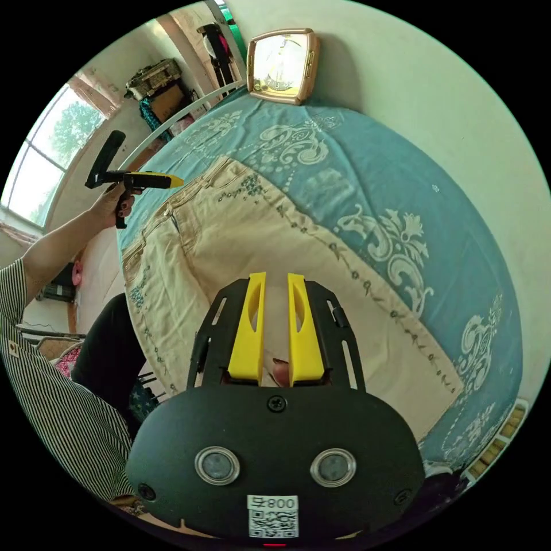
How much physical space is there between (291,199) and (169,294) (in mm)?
330

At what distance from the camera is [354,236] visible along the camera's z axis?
266mm

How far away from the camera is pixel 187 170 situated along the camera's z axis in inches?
15.40

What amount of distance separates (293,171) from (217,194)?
0.605 feet

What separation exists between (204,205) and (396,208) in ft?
1.387

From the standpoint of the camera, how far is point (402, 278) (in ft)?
0.779

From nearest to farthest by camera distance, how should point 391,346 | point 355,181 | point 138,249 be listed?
point 391,346
point 355,181
point 138,249

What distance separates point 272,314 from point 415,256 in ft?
0.946

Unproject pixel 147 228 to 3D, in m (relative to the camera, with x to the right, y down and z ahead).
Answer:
(-0.375, -0.155, 0.362)

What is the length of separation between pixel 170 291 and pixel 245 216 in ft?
0.751

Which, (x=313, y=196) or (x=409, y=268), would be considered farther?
(x=313, y=196)

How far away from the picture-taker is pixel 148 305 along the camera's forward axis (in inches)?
12.26

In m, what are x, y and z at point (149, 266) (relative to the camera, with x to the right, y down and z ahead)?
(-0.320, -0.039, 0.330)

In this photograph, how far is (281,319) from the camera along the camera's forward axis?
0.852 feet

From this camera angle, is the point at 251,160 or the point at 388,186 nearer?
the point at 388,186

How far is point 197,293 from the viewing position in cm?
28.3

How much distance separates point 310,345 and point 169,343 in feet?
1.133

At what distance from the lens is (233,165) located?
1.148 feet

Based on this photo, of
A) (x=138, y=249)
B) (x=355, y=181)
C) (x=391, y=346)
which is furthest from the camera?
(x=138, y=249)

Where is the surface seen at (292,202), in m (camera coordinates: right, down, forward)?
(0.031, -0.158, 0.300)

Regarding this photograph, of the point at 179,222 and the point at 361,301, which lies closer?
the point at 361,301

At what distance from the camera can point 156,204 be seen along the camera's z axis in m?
0.390

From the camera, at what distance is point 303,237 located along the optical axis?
0.931 ft
